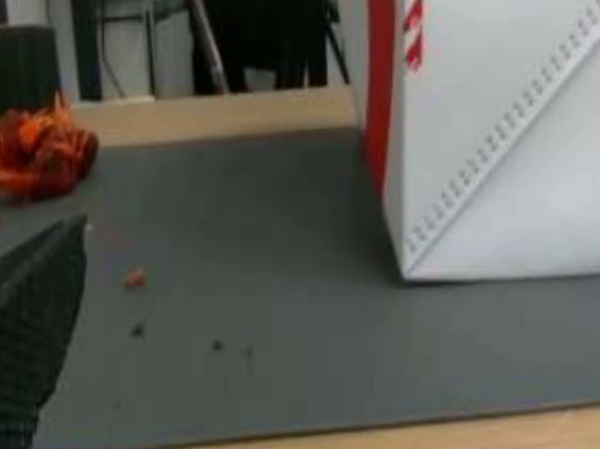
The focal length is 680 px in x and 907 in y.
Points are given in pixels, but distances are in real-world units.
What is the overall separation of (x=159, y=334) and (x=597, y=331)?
16.3cm

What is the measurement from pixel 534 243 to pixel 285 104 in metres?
0.475

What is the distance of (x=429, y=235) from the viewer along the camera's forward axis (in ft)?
0.918

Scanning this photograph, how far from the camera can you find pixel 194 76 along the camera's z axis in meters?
2.764

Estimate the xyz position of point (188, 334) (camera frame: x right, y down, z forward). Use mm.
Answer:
(-43, 32, 266)

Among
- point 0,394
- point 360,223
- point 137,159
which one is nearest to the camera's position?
point 0,394

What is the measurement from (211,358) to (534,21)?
0.157 m

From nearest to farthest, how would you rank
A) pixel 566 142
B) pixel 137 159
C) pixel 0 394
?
pixel 0 394 < pixel 566 142 < pixel 137 159

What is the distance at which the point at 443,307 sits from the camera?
10.49 inches

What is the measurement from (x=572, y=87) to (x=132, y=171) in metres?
0.337

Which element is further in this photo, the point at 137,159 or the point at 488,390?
the point at 137,159

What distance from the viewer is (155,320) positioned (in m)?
0.279

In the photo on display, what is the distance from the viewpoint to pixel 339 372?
0.231 m

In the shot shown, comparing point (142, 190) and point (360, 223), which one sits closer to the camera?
point (360, 223)

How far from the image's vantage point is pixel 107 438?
0.209 m

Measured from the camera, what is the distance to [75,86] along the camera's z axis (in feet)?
4.636

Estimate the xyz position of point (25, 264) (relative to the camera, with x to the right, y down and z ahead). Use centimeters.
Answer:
(-4.1, 0.4, 10.3)

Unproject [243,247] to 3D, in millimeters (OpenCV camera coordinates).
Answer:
(-28, 9, 342)

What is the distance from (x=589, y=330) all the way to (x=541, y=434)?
6.1 centimetres

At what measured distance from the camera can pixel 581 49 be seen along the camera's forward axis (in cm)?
26.4

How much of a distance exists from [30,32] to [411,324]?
0.598 meters

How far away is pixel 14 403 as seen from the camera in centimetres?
9.6
